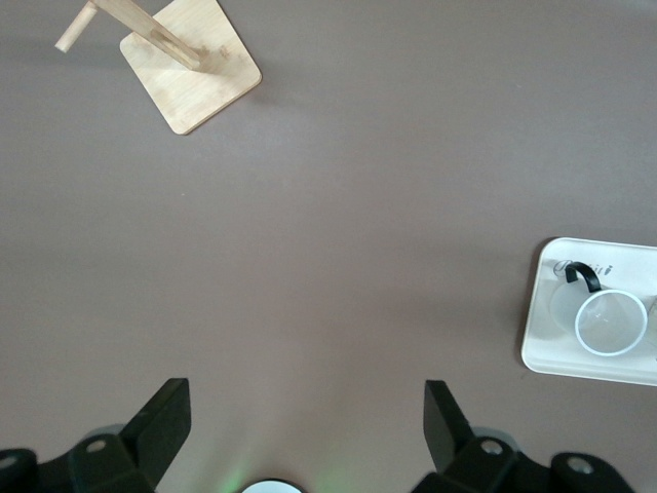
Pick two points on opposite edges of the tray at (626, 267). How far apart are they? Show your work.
True span ≈ 22.0 cm
Opposite edges: (588, 377), (603, 242)
Apparent span = √((603 - 588)² + (377 - 242)²) = 136 px
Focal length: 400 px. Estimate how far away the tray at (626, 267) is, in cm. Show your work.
Depth = focal length × true span / apparent span = 400 × 22.0 / 136 = 64.7 cm
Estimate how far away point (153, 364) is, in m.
0.681
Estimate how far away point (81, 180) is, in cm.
63.6
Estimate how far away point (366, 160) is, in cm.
60.7
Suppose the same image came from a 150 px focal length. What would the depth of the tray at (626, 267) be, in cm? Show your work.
Depth = focal length × true span / apparent span = 150 × 22.0 / 136 = 24.3 cm
